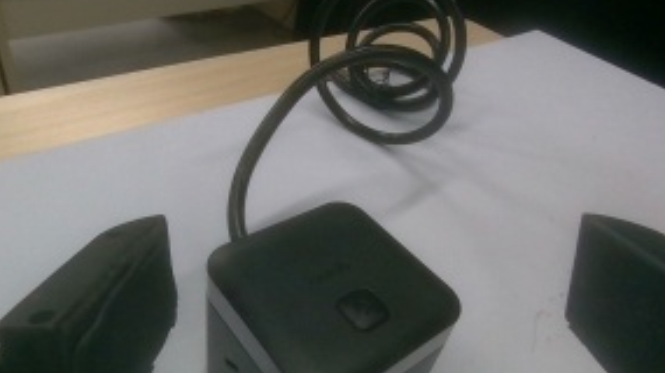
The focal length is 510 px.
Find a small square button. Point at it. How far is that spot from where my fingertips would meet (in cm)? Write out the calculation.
Where the fingertips would meet: pixel (365, 243), depth ~ 11.4 cm
Small square button: pixel (360, 308), depth ~ 14.1 cm
Ahead = object depth - fingertip depth = 14.1 - 11.4 = 2.7 cm
Right of the fingertips ~ 0.1 cm
Down from the fingertips ~ 2.0 cm
Total distance = sqrt(ahead**2 + right**2 + down**2) = sqrt(2.7**2 + 0.1**2 + 2.0**2) = 3.4 cm
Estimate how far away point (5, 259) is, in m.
0.206
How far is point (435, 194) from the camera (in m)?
0.284
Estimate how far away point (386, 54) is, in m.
0.222
